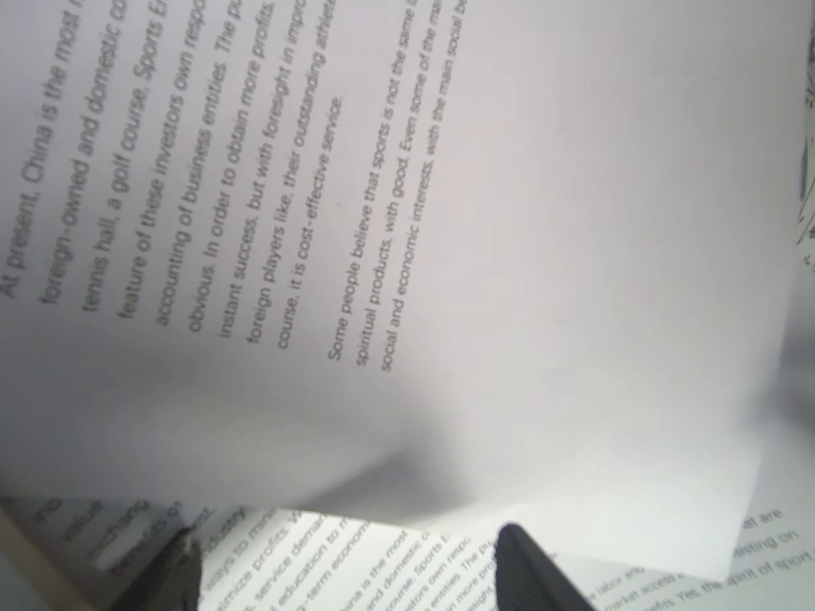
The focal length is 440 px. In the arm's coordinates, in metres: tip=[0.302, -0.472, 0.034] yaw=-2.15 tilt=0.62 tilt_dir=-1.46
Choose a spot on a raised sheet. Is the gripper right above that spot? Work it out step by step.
Raised sheet: pixel (533, 249)
Where the gripper would land: (309, 513)
Gap right in the image ~ 0.057 m
Gap up in the image ~ 0.060 m
Image right, in the arm's axes = (cos(yaw), sin(yaw)) = (cos(-2.15), sin(-2.15)) = (-0.547, -0.837)
Image up, in the arm's axes = (-sin(yaw), cos(yaw)) = (0.837, -0.547)
Move = gap right * image right + gap up * image up = 0.057 * (-0.547, -0.837) + 0.060 * (0.837, -0.547) = (0.019, -0.081) m
Target = tip + move = (0.302, -0.472) + (0.019, -0.081) = (0.321, -0.553) m
Distance to move = sqrt(0.019**2 + (-0.081)**2) = 0.083 m
Lined up (within 0.02 m)? 0.083 >= 0.02, so no
